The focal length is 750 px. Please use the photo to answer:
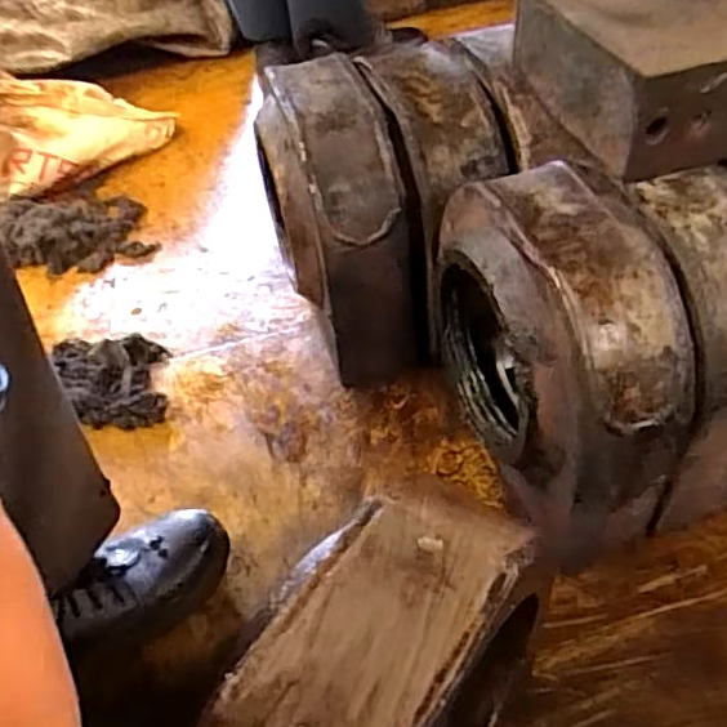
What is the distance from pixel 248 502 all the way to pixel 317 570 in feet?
1.347

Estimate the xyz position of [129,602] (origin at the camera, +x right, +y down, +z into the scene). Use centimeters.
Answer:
(-20.4, 20.9, 65.1)

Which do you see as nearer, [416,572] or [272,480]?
[416,572]

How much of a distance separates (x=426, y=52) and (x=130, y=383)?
50.9 cm

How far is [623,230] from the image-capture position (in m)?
0.573

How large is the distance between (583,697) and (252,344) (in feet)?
1.839

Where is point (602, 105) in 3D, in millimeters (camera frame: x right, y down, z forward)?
(194, -209, 603)

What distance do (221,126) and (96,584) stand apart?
37.57 inches

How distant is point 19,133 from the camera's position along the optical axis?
3.885ft

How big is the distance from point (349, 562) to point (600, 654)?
0.369 metres

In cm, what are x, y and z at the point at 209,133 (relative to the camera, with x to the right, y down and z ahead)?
(-28.2, -42.2, 136.6)

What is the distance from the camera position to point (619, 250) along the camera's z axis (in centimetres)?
55.6

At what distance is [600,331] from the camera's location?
53.8 cm

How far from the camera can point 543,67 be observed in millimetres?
674

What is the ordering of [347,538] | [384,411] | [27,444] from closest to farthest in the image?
[347,538] → [27,444] → [384,411]

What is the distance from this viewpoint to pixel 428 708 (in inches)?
13.25

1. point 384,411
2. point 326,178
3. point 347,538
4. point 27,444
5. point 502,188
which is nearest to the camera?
point 347,538

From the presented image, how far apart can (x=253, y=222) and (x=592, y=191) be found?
65.4cm

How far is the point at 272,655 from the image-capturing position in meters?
0.357

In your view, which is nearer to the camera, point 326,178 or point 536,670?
point 536,670

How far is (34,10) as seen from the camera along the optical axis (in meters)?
1.401

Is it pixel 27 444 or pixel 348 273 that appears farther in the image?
pixel 348 273

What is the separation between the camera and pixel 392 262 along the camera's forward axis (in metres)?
0.779
